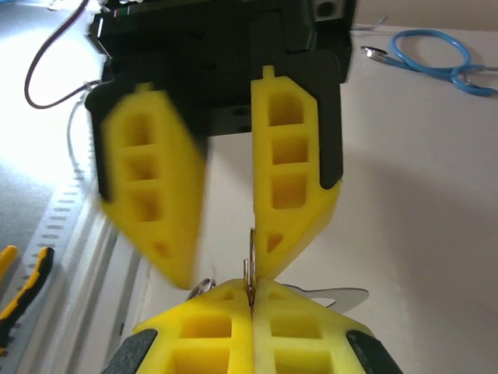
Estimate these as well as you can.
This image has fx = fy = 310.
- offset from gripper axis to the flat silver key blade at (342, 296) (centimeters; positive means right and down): [8.9, 15.5]
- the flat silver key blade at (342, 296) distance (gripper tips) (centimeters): 23.2
